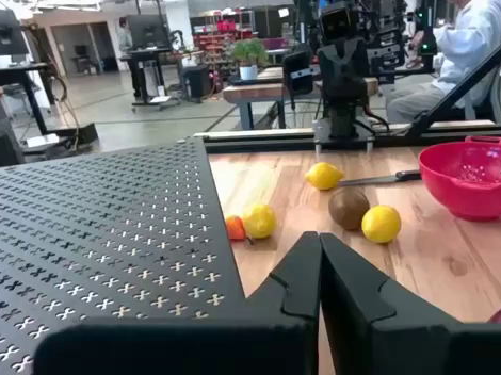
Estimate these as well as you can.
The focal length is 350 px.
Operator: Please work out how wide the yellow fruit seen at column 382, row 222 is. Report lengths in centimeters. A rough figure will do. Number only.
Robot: 4
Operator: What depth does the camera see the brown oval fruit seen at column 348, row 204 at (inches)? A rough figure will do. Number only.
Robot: 17
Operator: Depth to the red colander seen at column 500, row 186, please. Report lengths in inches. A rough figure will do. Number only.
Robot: 15
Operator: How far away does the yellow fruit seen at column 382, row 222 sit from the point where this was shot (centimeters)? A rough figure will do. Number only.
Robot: 40
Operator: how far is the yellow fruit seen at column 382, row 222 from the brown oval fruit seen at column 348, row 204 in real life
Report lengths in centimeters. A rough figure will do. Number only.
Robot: 5
